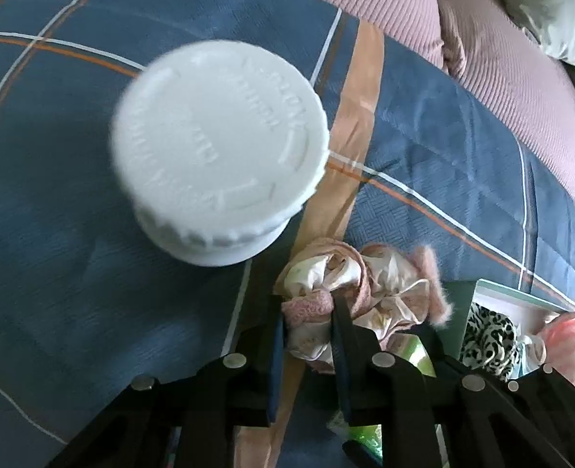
camera depth of the spot at 291,93 (centimeters): 6.4
the spot at 402,137 camera distance (centimeters): 18.5
range to the spot at 375,129 (centimeters): 17.9
greater camera distance (the spot at 505,327, the spot at 324,321): spot at 505,327
